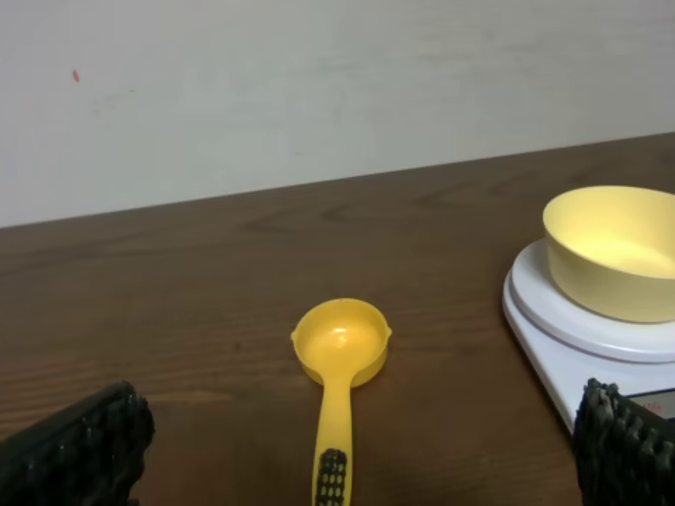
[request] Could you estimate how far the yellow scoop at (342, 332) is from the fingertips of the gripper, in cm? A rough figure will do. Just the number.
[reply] 24
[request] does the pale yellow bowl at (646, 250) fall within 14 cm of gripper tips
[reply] No.
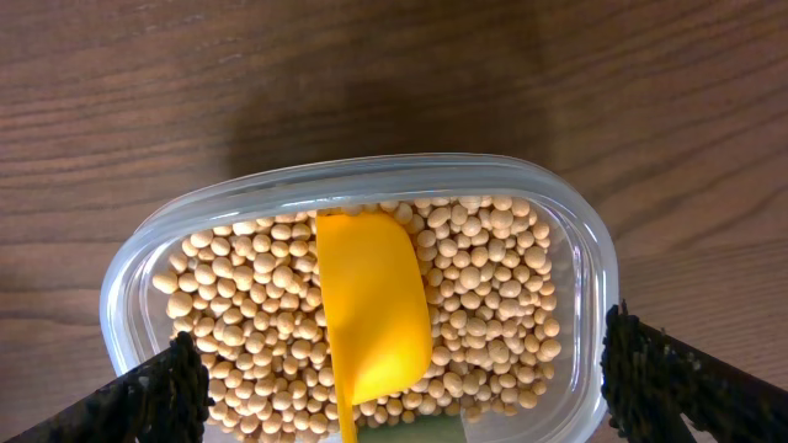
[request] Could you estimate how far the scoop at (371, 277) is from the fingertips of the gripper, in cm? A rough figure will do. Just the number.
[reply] 4
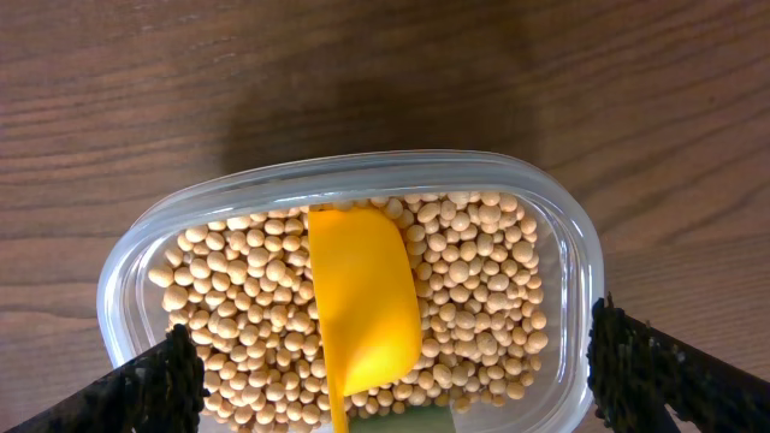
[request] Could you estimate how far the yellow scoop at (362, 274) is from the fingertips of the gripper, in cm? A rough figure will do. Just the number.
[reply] 4
